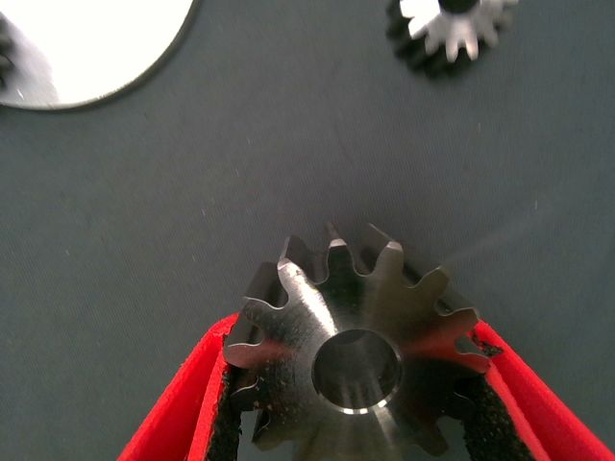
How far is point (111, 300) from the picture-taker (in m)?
0.149

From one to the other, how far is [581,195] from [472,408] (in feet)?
0.493

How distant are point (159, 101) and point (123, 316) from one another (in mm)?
88

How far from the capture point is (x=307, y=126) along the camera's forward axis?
0.500ft

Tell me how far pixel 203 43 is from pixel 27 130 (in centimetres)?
7.3

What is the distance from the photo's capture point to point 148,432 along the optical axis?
59mm

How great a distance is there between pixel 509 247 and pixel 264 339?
5.75 inches

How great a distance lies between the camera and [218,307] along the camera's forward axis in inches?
6.18

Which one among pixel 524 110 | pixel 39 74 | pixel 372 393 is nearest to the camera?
pixel 372 393

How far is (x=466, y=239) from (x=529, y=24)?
96 mm

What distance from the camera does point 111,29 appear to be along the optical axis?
5.38 inches

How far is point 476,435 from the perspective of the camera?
0.071m

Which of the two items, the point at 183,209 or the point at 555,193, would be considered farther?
the point at 555,193

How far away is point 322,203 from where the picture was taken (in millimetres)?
157

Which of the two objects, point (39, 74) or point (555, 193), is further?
point (555, 193)

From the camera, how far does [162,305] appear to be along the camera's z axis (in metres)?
0.153

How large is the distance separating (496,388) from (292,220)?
0.339 ft

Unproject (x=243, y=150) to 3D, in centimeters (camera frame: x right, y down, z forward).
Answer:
(-2.8, -3.1, 15.0)

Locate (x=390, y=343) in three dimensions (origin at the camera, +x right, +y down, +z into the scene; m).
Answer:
(0.014, 0.022, 0.069)

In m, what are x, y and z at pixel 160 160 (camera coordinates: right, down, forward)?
(-0.061, -0.026, 0.146)

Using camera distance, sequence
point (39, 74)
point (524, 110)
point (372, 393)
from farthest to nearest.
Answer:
point (524, 110), point (39, 74), point (372, 393)

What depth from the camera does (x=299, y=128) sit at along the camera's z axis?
0.500ft
